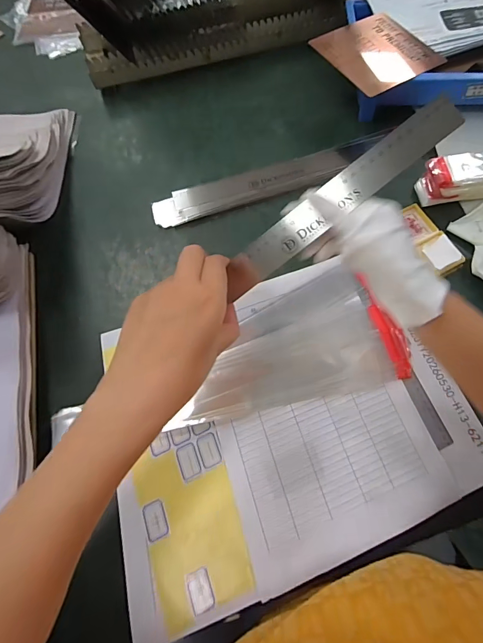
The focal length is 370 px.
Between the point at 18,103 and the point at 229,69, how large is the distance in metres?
0.357

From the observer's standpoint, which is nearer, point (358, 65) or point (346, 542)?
point (346, 542)

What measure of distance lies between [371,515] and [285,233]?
0.278 meters

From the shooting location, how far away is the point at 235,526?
392mm

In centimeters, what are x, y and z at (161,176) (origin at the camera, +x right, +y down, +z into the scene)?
(-11.3, -21.6, 53.5)

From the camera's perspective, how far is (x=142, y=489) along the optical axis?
0.414 m

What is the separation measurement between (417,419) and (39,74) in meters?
0.815

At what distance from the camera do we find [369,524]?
368 millimetres

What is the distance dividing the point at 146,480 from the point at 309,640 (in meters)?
0.205

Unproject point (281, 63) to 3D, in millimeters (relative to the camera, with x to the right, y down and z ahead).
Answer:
(72, -465, 588)

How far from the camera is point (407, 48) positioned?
1.558 feet

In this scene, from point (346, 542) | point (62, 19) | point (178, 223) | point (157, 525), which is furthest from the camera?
point (62, 19)

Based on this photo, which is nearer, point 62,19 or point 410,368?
point 410,368

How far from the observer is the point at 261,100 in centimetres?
56.8

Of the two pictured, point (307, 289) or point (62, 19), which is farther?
point (62, 19)

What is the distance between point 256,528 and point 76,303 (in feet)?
1.044

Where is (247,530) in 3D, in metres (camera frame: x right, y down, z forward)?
(0.013, 0.190, 0.389)

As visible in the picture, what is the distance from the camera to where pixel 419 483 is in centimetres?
37.1

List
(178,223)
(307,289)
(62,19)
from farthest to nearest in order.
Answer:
(62,19) > (178,223) > (307,289)

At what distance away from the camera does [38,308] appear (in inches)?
19.59

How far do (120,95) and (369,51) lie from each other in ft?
1.399

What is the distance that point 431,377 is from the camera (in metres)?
0.402

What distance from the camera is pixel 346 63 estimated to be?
48.8 cm
